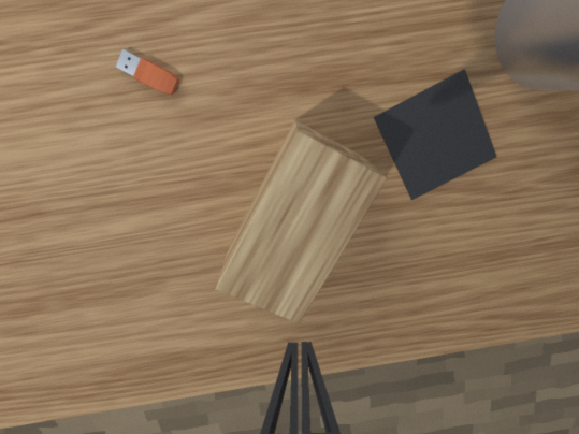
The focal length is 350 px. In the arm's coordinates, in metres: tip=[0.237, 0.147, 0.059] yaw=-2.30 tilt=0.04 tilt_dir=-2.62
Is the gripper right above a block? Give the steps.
Block: pixel (299, 223)
Where the gripper would land: (291, 213)
Gap right in the picture ≈ 0.004 m
Gap up in the picture ≈ -0.006 m
Picture right, in the arm's axes = (cos(yaw), sin(yaw)) = (cos(-2.30), sin(-2.30)) = (-0.666, -0.746)
Picture up, in the arm's axes = (-sin(yaw), cos(yaw)) = (0.746, -0.666)
Move = gap right · picture right + gap up · picture up = 0.004 · (-0.666, -0.746) + (-0.006) · (0.746, -0.666) = (-0.007, 0.001) m
New position = tip + move = (0.237, 0.147) + (-0.007, 0.001) = (0.230, 0.148) m
Distance to move = √((-0.007)² + 0.001²) = 0.007 m
Lined up (within 0.02 m)? 0.007 < 0.02, so yes
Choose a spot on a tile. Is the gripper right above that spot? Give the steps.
Tile: pixel (436, 134)
Where the gripper would land: (291, 213)
Gap right in the picture ≈ 0.105 m
Gap up in the picture ≈ 0.036 m
Picture right, in the arm's axes = (cos(yaw), sin(yaw)) = (cos(-2.30), sin(-2.30)) = (-0.666, -0.746)
Picture up, in the arm's axes = (-sin(yaw), cos(yaw)) = (0.746, -0.666)
Move = gap right · picture right + gap up · picture up = 0.105 · (-0.666, -0.746) + 0.036 · (0.746, -0.666) = (-0.043, -0.102) m
New position = tip + move = (0.237, 0.147) + (-0.043, -0.102) = (0.194, 0.045) m
Distance to move = √((-0.043)² + (-0.102)²) = 0.111 m
Lined up (within 0.02 m)? 0.111 ≥ 0.02, so no
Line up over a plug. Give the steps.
Plug: pixel (147, 72)
Where the gripper would land: (291, 213)
Gap right in the picture ≈ -0.088 m
Gap up in the picture ≈ 0.077 m
Picture right, in the arm's axes = (cos(yaw), sin(yaw)) = (cos(-2.30), sin(-2.30)) = (-0.666, -0.746)
Picture up, in the arm's axes = (-sin(yaw), cos(yaw)) = (0.746, -0.666)
Move = gap right · picture right + gap up · picture up = -0.088 · (-0.666, -0.746) + 0.077 · (0.746, -0.666) = (0.116, 0.014) m
New position = tip + move = (0.237, 0.147) + (0.116, 0.014) = (0.353, 0.161) m
Distance to move = √(0.116² + 0.014²) = 0.117 m
Lined up to begin with (within 0.02 m)? 0.117 ≥ 0.02, so no
